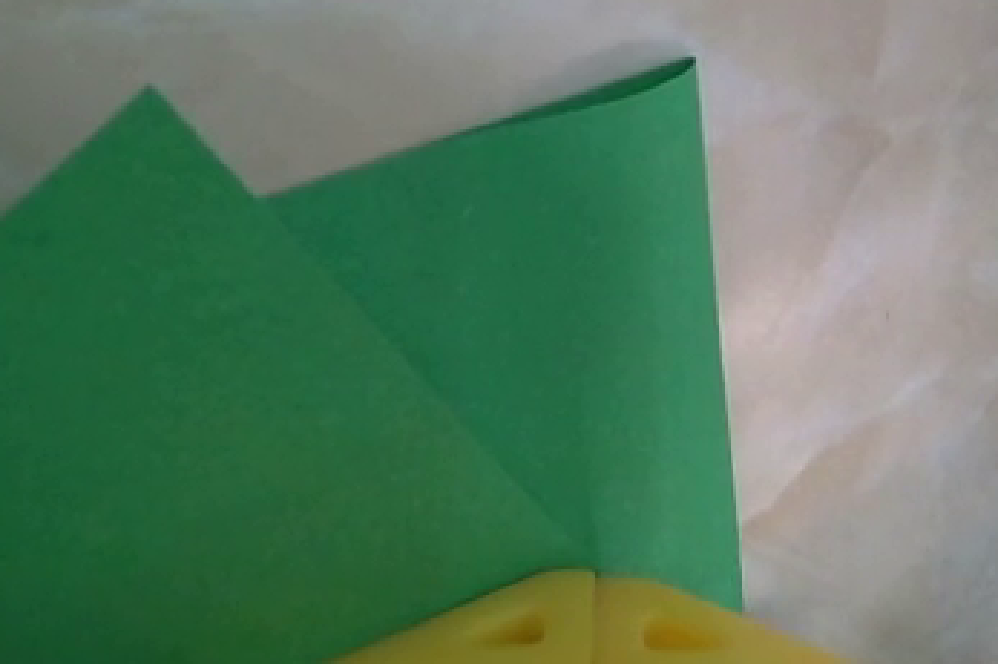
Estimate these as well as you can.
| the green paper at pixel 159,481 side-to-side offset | Left by 2.5cm. |
